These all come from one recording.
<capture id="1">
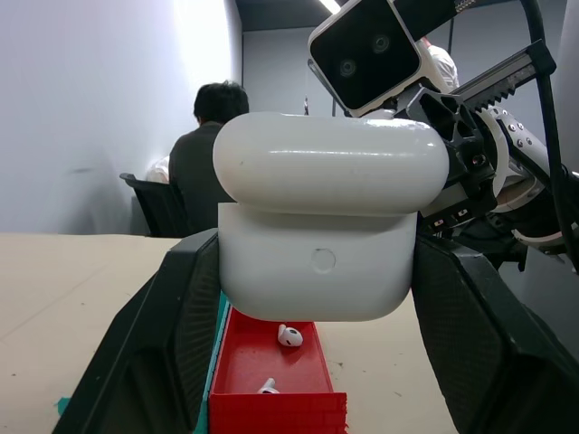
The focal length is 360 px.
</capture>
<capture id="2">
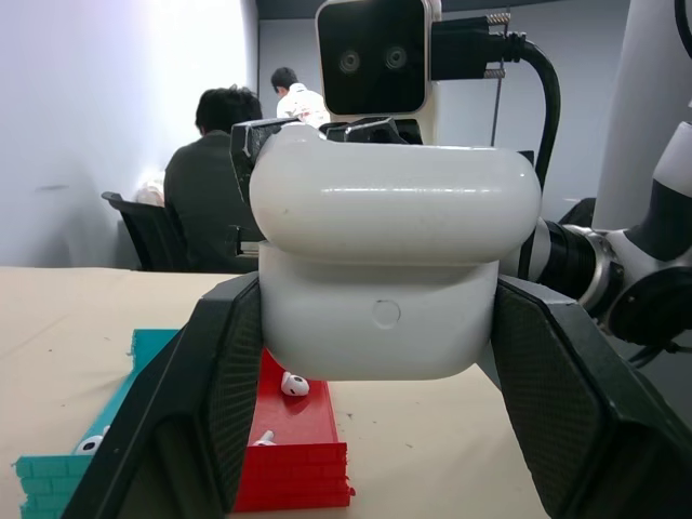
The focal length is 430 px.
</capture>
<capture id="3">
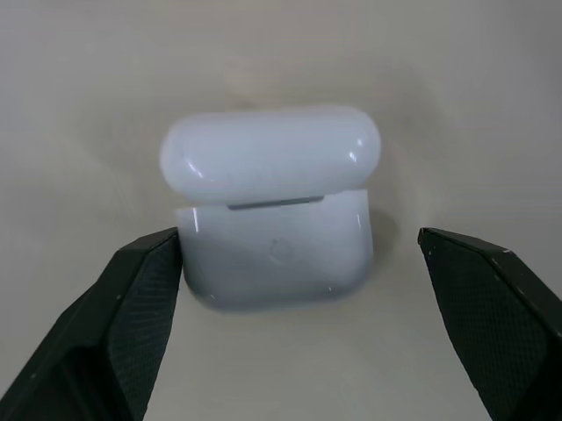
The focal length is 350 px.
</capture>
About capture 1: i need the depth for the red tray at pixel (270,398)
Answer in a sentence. In camera coordinates, the red tray at pixel (270,398) has a depth of 18.5 cm.
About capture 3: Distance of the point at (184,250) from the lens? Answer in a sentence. The photo places the point at (184,250) at a depth of 9.3 cm.
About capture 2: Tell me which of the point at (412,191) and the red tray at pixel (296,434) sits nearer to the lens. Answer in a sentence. Of the point at (412,191) and the red tray at pixel (296,434), the camera is closer to the point at (412,191).
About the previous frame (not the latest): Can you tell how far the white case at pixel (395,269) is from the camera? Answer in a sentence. From the lens, the white case at pixel (395,269) is about 8.6 cm away.
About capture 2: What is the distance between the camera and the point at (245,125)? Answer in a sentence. From the lens, the point at (245,125) is about 10.4 cm away.
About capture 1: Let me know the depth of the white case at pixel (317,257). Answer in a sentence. Along the camera's viewing axis, the white case at pixel (317,257) is 8.8 cm out.
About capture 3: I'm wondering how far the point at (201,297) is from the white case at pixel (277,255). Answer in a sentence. The actual distance between the white case at pixel (277,255) and the point at (201,297) is close to 2.3 cm.
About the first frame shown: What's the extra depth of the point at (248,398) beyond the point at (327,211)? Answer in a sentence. The additional distance from the camera to the point at (248,398), beyond the point at (327,211), is 10.1 cm.
